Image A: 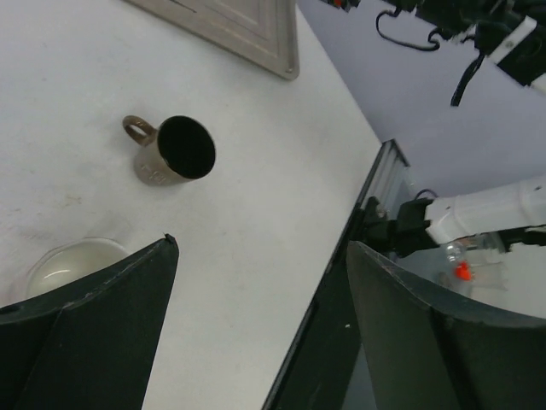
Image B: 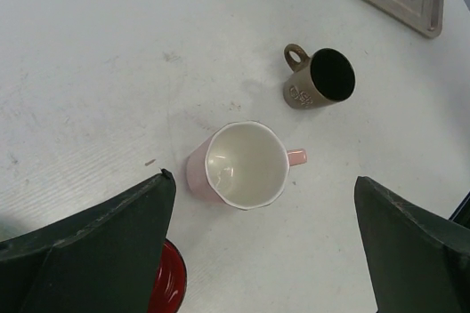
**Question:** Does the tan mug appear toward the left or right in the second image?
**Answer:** Right

